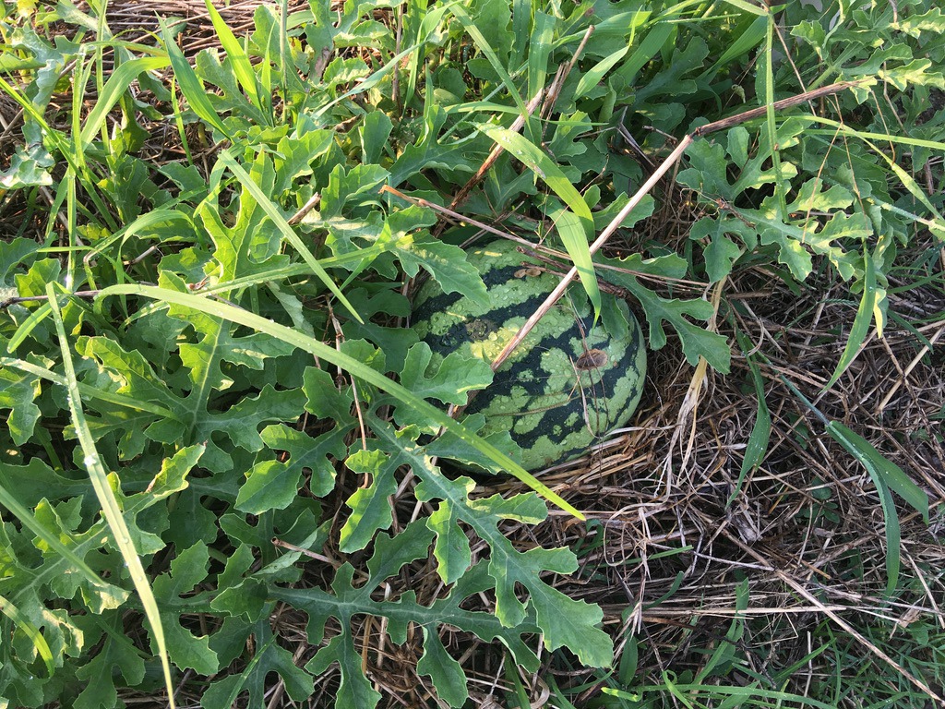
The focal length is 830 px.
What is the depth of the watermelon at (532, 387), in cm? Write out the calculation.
Endpoints: (468, 250), (604, 436)
Physical size: about 18.2 cm
Size in the image = sqrt((604 - 468)^2 + (436 - 250)^2) = 230 px
Depth = focal length * physical size / size in the image = 830 * 18.2 / 230 = 65.7 cm
